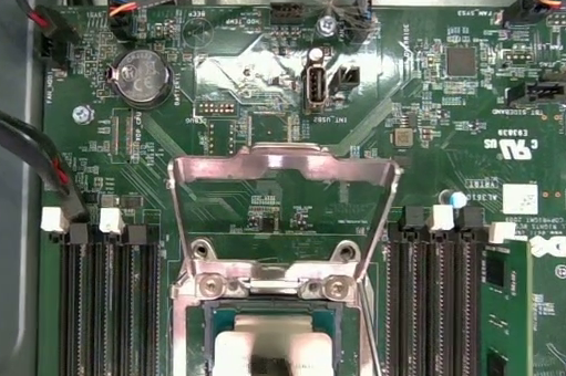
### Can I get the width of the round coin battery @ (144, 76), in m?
0.024 metres

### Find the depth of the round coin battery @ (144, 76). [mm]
164 millimetres

